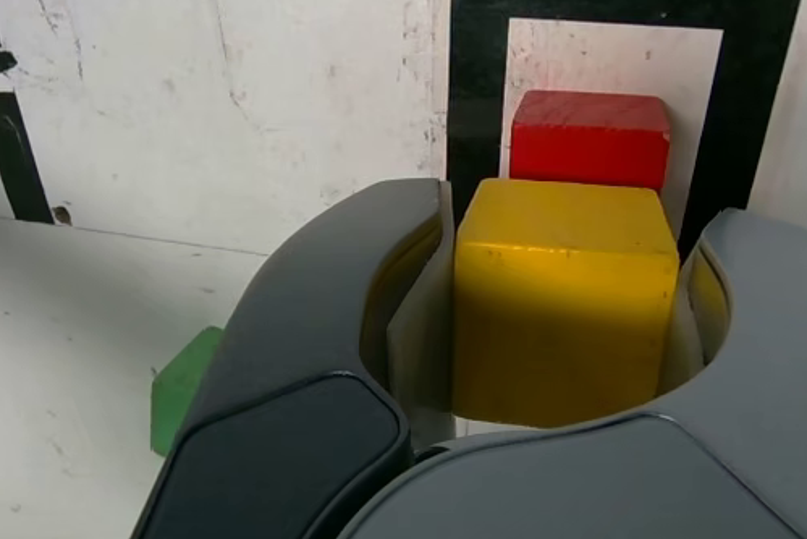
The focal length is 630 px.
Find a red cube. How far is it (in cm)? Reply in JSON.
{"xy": [571, 136], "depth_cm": 15.9}
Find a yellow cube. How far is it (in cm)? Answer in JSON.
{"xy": [578, 288], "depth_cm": 10.6}
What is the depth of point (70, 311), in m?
0.288
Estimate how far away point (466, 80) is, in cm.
20.1
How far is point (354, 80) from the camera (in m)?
0.209
